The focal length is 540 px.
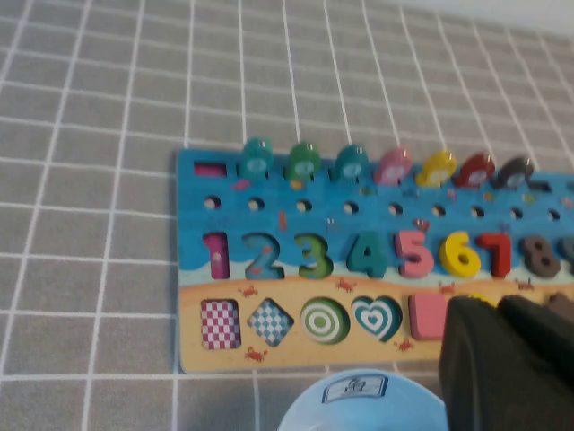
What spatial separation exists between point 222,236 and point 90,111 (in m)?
0.155

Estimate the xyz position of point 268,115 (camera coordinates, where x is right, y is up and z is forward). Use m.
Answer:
(-0.017, 0.093, 0.480)

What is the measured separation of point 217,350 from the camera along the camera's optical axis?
1.106 feet

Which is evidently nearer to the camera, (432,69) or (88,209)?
(88,209)

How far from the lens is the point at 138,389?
12.50 inches

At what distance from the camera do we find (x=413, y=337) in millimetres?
374

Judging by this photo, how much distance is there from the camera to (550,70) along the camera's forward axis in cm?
64.1

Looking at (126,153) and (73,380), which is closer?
(73,380)

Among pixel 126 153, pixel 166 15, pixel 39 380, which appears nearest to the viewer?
pixel 39 380

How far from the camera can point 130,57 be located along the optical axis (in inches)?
19.05

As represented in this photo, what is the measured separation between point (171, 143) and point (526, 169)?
293mm

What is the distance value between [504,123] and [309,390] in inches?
15.18

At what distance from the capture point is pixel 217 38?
1.743 feet

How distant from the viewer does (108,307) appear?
342 millimetres

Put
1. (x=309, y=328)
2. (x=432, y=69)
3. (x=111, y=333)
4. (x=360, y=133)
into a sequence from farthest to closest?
(x=432, y=69) → (x=360, y=133) → (x=309, y=328) → (x=111, y=333)

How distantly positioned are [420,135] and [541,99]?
181 millimetres

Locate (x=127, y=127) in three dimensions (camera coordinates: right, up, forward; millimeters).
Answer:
(-127, 75, 433)

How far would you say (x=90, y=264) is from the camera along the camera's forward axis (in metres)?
0.356

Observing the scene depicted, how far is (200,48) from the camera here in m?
0.515

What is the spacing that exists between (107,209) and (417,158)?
271 millimetres

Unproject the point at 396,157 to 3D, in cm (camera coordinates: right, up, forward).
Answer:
(8.6, 5.0, 43.2)

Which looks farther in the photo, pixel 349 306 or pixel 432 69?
pixel 432 69

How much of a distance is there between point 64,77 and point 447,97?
0.363 meters
